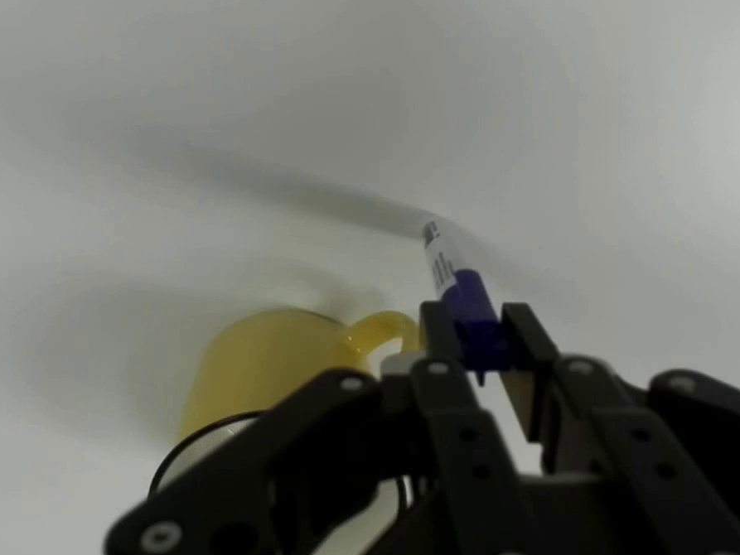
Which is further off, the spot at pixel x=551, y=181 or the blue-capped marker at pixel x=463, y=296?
spot at pixel x=551, y=181
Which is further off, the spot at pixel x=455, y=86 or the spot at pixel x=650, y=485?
spot at pixel x=455, y=86
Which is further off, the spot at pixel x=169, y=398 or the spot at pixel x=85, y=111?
spot at pixel x=169, y=398
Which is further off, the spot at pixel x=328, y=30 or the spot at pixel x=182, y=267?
spot at pixel x=182, y=267
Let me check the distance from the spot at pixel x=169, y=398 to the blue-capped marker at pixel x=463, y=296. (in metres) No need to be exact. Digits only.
0.19
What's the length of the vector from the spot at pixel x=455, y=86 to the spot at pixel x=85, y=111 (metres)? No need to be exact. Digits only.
0.15
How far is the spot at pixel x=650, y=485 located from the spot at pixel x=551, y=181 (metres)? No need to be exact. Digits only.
0.21
